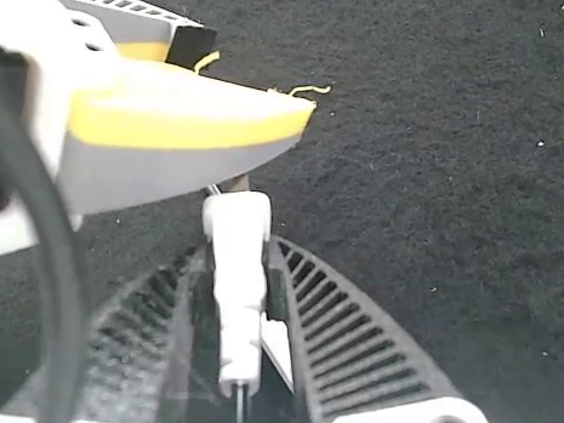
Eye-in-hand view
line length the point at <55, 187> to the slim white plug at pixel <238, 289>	5.7 centimetres
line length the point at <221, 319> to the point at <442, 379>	5.0 centimetres
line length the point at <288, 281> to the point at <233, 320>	1.5 centimetres
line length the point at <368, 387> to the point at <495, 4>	22.4 centimetres
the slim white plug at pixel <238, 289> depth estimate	12.0 centimetres
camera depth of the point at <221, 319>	11.9 centimetres
